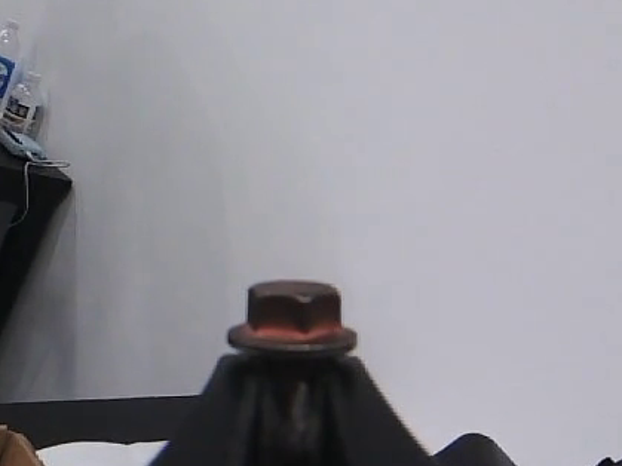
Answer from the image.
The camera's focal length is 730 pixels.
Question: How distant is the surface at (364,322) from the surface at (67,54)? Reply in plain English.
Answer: distance from the surface at (67,54) to the surface at (364,322) is roughly 937 mm

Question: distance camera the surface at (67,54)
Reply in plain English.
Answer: The camera sees the surface at (67,54) at a depth of 1490 mm.

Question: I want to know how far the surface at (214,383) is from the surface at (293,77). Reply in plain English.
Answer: The distance of the surface at (214,383) from the surface at (293,77) is about 946 mm.

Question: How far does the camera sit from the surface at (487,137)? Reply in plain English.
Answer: Relative to the camera, the surface at (487,137) sits at a depth of 817 mm.

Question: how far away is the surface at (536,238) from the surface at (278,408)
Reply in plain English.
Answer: The straight-line distance between the surface at (278,408) and the surface at (536,238) is 714 mm.

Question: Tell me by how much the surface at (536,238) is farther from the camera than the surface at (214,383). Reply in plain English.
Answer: In this image, the surface at (536,238) is behind the surface at (214,383) by roughly 675 mm.

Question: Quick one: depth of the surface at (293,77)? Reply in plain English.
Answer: The distance from the camera to the surface at (293,77) is 1020 mm.

